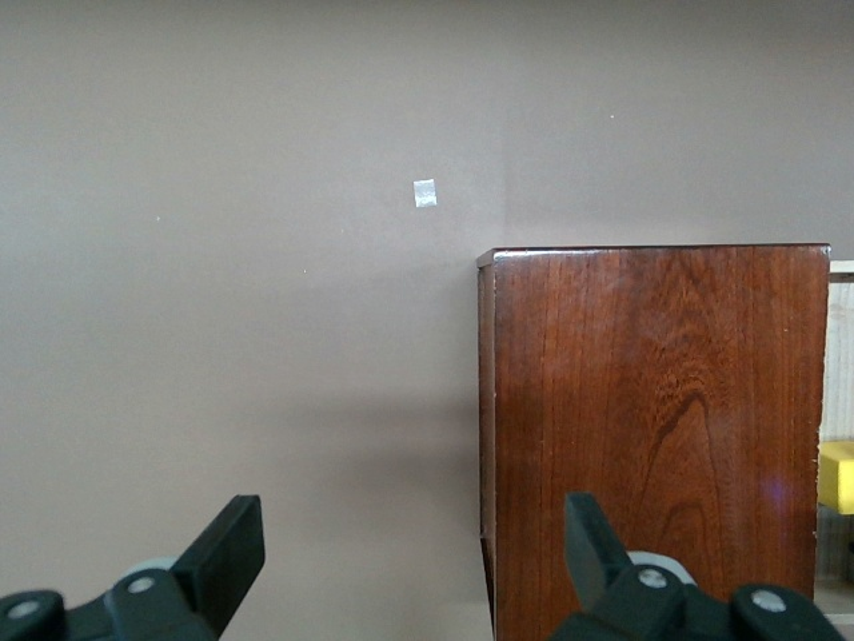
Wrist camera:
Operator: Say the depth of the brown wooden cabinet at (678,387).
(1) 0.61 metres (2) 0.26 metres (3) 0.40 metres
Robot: (3)
